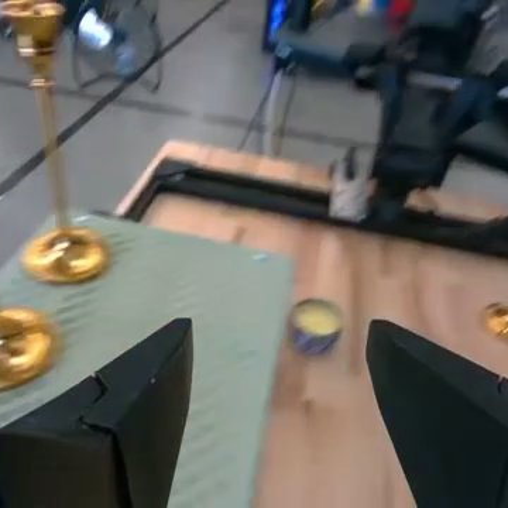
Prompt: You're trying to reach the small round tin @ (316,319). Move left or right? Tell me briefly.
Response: Should be right.

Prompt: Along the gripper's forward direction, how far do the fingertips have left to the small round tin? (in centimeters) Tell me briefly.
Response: Close to 37.5 centimeters.

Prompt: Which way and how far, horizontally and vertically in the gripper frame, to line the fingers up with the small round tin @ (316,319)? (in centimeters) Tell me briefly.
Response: Move 7.5 centimeters right and 19.1 centimeters down.

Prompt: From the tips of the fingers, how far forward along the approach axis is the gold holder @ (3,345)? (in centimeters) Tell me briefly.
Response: 16.4 centimeters.

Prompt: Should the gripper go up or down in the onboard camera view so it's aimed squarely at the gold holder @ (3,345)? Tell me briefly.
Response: Down in the wrist-cam view.

